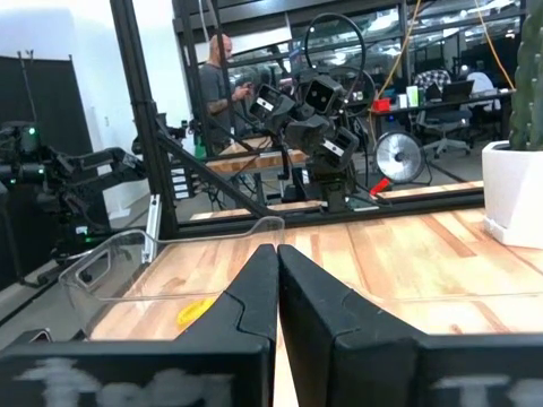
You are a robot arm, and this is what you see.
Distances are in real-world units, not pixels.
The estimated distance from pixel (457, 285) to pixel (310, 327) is 47.6 centimeters.
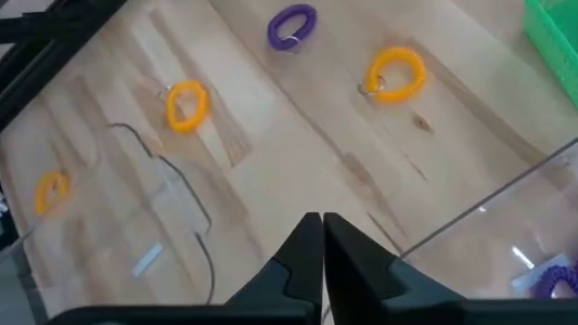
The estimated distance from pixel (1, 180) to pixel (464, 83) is 57.8 centimeters.
